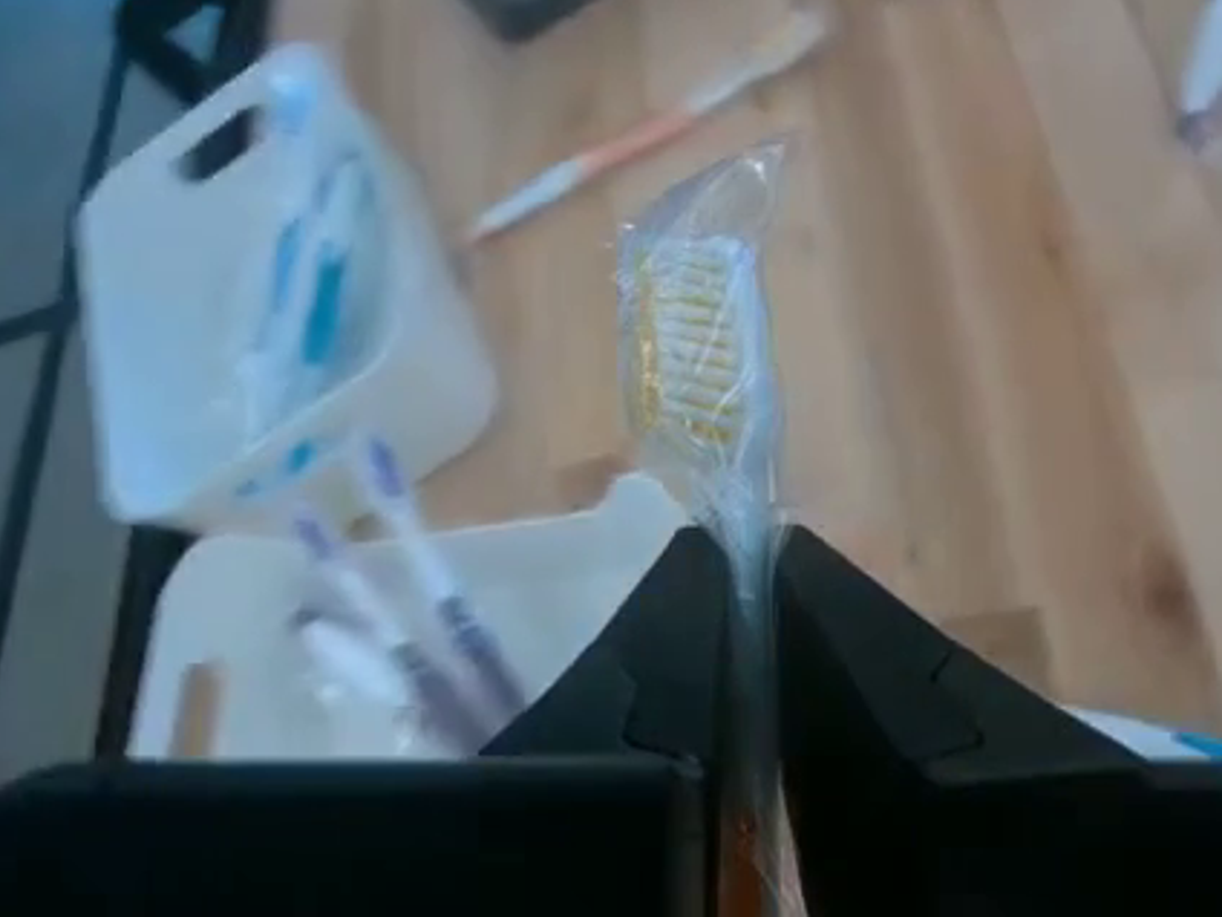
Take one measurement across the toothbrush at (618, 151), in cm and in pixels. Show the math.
Real size ≈ 18.6 cm
Opposite edges: (476, 241), (827, 19)
Size in pixels = sqrt((827 - 476)^2 + (241 - 19)^2) = 415 px
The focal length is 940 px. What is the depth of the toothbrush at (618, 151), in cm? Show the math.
Depth = focal length * real size / size in pixels = 940 * 18.6 / 415 = 42.1 cm
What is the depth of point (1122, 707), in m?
0.268
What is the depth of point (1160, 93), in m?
0.338
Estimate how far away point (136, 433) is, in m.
0.373
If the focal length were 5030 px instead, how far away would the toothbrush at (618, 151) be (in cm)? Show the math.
Depth = focal length * real size / size in pixels = 5030 * 18.6 / 415 = 225.4 cm
